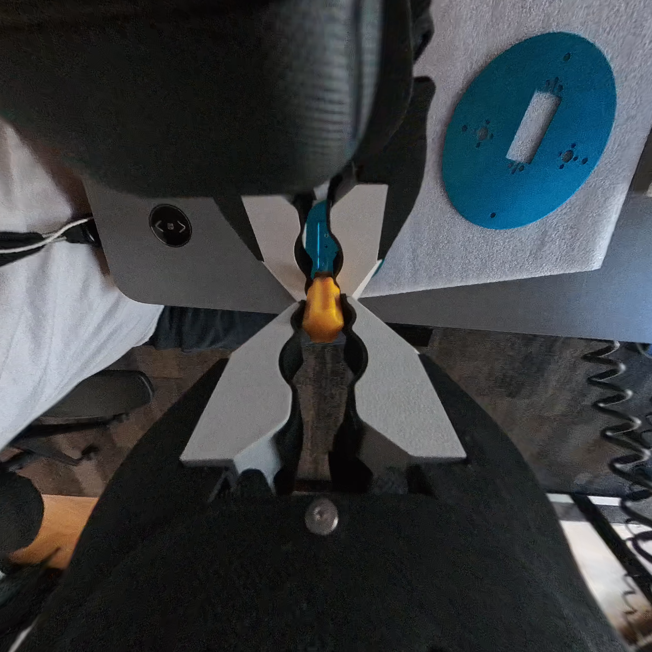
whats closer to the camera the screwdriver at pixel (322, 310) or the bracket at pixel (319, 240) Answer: The nearer one is the screwdriver.
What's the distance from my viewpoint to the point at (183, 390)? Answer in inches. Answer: Looks like 49.3 in.
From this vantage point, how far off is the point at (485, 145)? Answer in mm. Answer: 205 mm.
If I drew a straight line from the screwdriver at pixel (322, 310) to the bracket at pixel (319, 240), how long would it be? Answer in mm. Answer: Estimated: 134 mm.
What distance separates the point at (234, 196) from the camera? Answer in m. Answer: I'd say 0.122 m.
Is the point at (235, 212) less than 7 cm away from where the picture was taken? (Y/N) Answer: N
